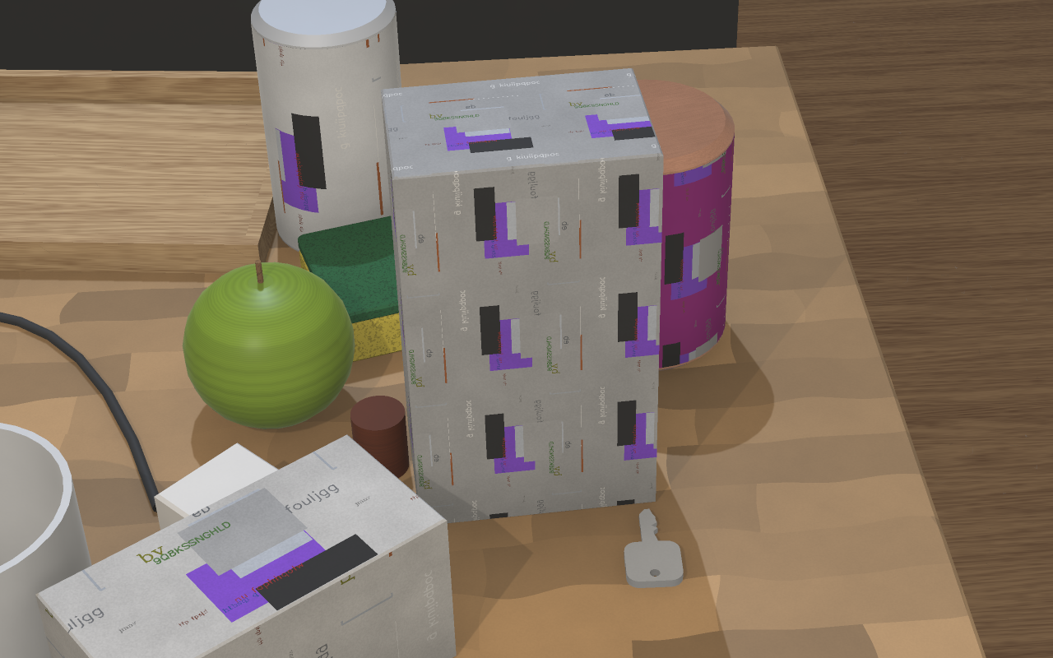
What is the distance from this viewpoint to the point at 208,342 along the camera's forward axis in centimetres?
76.7

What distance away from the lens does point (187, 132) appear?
1.00 m

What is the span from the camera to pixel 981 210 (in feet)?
8.53

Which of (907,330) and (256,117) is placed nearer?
(256,117)

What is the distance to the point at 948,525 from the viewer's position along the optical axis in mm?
2095

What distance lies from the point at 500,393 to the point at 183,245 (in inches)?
9.40

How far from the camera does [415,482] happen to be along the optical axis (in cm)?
75.5

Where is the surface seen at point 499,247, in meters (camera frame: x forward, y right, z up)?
(0.676, -0.010, 0.030)

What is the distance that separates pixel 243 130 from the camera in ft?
3.27

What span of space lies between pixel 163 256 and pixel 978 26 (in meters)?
2.36

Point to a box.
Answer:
(528, 290)

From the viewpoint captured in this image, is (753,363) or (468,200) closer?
(468,200)

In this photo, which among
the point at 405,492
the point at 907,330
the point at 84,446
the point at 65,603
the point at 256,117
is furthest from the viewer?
the point at 907,330

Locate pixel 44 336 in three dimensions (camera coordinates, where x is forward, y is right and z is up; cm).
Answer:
(85.6, -22.0, -0.4)

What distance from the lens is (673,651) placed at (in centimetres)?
69.5

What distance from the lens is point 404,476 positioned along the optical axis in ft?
2.55

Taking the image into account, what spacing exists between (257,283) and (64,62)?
555 millimetres

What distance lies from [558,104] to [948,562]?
234 millimetres

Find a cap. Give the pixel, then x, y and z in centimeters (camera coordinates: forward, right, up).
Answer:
(382,431), at (75.8, -5.8, -4.1)
